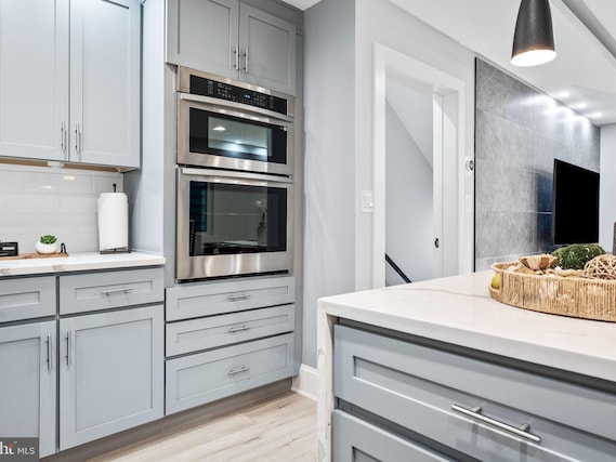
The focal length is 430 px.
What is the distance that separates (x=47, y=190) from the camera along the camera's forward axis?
2379 millimetres

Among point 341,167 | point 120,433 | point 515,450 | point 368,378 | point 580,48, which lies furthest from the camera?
point 580,48

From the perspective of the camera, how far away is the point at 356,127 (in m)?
2.41

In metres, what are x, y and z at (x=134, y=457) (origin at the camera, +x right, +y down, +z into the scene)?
(-0.80, 1.05, 1.98)

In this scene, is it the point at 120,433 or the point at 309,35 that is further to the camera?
the point at 309,35

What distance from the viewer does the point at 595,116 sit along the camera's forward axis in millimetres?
5414

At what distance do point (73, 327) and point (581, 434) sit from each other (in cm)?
191

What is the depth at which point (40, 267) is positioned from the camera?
179 cm

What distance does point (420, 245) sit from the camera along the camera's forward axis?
14.2 ft

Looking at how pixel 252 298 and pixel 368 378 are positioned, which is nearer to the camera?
pixel 368 378

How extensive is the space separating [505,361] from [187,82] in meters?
2.04

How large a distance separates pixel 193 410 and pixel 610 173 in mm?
6230

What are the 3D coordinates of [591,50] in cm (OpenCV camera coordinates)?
(223, -142, 334)

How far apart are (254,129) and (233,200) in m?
0.44

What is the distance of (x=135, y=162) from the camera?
93.6 inches

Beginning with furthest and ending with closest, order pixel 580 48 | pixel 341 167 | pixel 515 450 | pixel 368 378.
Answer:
pixel 580 48 > pixel 341 167 > pixel 368 378 > pixel 515 450

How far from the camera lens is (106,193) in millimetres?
2500

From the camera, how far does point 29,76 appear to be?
2036mm

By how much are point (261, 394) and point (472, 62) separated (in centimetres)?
290

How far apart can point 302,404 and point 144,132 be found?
1813 millimetres

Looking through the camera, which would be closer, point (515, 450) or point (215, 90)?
point (515, 450)

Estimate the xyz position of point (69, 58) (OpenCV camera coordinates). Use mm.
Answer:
(-1195, -864, 2150)

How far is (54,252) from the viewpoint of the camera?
7.58 feet
